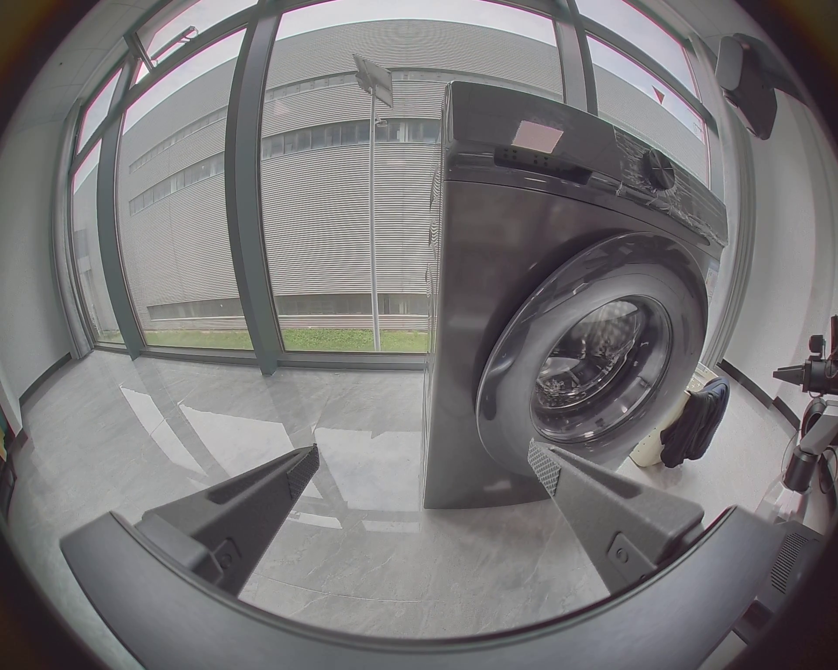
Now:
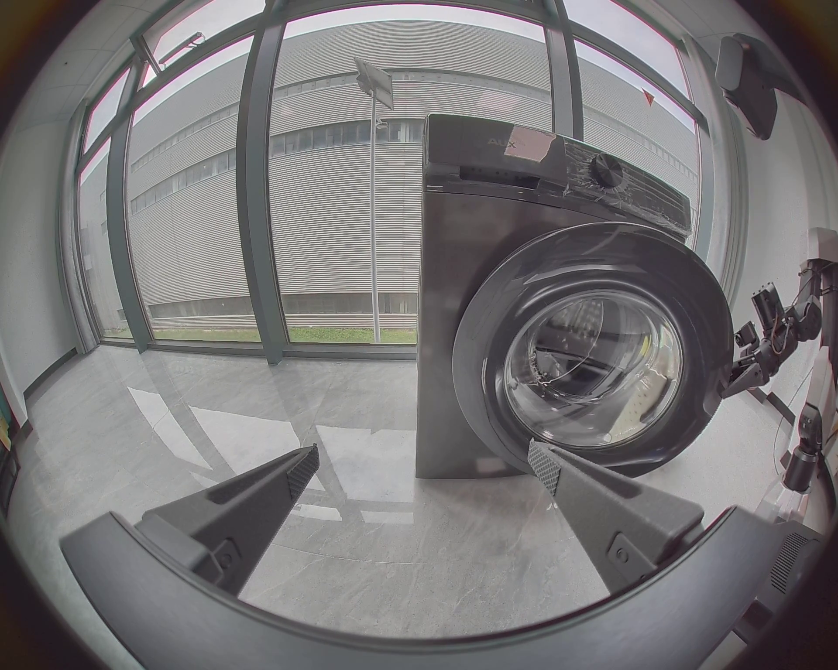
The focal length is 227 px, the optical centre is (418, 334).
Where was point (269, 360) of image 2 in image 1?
[263, 371]
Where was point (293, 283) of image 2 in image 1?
[291, 285]
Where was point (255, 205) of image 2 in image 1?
[247, 205]
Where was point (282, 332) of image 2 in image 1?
[276, 339]
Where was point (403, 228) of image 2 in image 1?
[403, 229]
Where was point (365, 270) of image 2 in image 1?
[365, 274]
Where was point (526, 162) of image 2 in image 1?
[570, 150]
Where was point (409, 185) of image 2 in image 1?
[409, 185]
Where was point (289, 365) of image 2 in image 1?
[284, 376]
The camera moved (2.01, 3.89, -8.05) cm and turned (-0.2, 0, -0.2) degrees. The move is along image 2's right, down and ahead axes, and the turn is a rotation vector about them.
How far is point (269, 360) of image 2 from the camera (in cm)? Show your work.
In image 1: (263, 371)
Lens distortion: too large to triangulate
Estimated depth ~ 112.7 cm
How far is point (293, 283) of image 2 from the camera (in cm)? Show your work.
In image 1: (291, 285)
Lens distortion: too large to triangulate
Estimated depth ~ 110.2 cm
